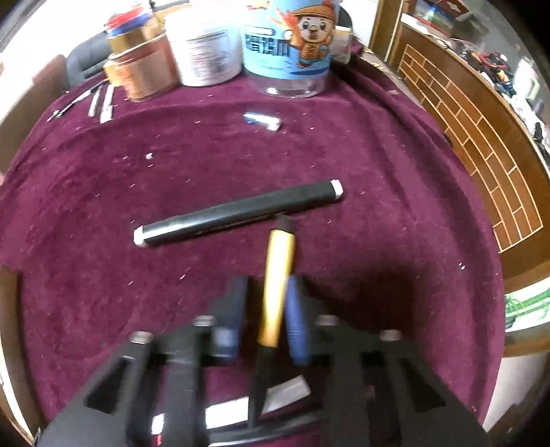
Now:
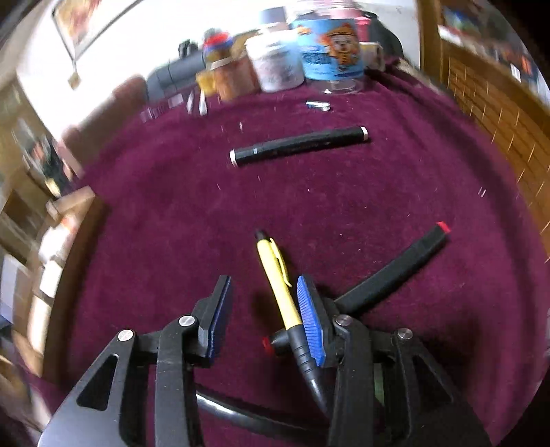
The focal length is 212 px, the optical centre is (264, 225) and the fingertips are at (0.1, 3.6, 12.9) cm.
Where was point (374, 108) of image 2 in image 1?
[341, 129]
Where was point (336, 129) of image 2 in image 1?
[295, 187]
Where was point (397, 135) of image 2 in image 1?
[375, 184]
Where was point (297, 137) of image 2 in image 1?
[234, 196]
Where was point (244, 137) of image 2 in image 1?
[154, 180]
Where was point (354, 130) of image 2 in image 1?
[322, 188]
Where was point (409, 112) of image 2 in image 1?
[389, 140]
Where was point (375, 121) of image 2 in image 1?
[344, 154]
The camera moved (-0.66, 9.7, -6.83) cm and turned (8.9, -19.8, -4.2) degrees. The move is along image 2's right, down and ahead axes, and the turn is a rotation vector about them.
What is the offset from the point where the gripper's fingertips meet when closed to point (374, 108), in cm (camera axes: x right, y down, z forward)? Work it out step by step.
In image 1: (341, 129)
Lens distortion: too large to triangulate
Depth ~ 22.4 cm
Right of the camera ~ 14.7 cm
Down from the camera ~ -15.6 cm
Offset = (right, down, depth) - fingertips = (14.7, -15.6, 22.4) - (0.1, 3.6, 12.9) = (14.6, -19.2, 9.5) cm
If I closed now, would that point be between the fingertips? no
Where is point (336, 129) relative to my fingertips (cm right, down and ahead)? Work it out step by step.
In image 1: (295, 187)
Lens distortion: too large to triangulate
Depth ~ 19.9 cm
Right of the camera ~ 7.7 cm
Down from the camera ~ -10.1 cm
Offset = (right, down, depth) - fingertips = (7.7, -10.1, 19.9) - (0.1, 3.6, 12.9) = (7.6, -13.7, 7.0) cm
If I closed now, would that point be between the fingertips? no
